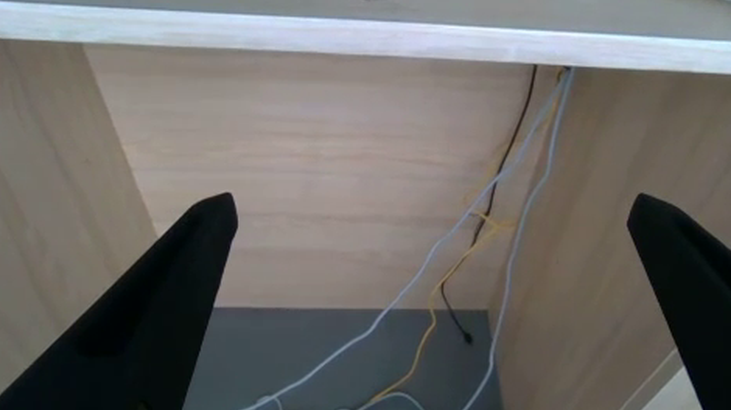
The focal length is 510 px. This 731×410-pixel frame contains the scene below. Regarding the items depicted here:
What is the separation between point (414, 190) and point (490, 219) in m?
0.184

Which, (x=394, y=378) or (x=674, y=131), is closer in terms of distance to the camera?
(x=674, y=131)

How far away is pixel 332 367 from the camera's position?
125.4 centimetres

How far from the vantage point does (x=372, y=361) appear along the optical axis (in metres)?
1.263

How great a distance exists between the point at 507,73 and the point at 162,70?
1.923 feet

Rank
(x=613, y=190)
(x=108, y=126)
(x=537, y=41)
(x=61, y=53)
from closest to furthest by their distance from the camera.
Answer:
(x=537, y=41)
(x=613, y=190)
(x=61, y=53)
(x=108, y=126)

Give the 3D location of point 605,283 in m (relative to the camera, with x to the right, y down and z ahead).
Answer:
(0.353, 0.115, 0.730)

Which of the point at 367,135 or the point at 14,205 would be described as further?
the point at 367,135

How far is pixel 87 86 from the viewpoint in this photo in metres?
0.892

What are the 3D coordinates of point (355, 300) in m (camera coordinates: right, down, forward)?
(-0.021, 0.248, 1.331)

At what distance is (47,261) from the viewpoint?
0.796 m

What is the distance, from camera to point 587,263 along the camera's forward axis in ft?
2.587

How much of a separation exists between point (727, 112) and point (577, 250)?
0.365m

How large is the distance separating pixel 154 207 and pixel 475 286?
759 mm

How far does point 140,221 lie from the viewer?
1089 mm

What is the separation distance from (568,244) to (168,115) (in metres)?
0.743

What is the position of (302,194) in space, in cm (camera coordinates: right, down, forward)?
(-12.6, -1.9, 109.0)

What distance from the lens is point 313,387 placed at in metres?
1.223

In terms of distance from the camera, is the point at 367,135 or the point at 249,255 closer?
the point at 367,135

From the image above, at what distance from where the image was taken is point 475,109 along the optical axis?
93.5 centimetres

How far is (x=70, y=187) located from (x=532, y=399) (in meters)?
0.914

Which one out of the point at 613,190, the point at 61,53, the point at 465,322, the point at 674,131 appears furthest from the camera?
the point at 465,322

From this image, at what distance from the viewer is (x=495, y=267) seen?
1.224 m
